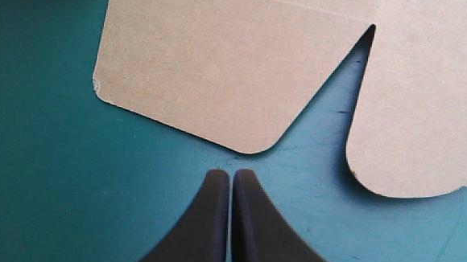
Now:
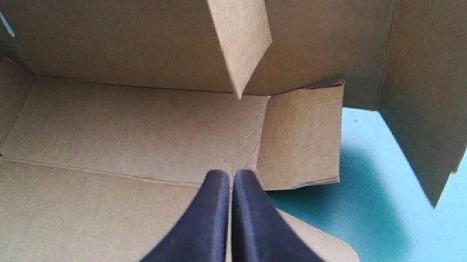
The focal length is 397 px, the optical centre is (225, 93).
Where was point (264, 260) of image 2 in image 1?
on the gripper
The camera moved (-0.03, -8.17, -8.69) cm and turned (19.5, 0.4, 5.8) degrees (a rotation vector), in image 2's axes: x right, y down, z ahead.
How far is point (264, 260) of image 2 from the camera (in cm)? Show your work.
Match in image 1: it moves with the camera, so can't triangulate
Estimated depth ≈ 7.3 cm
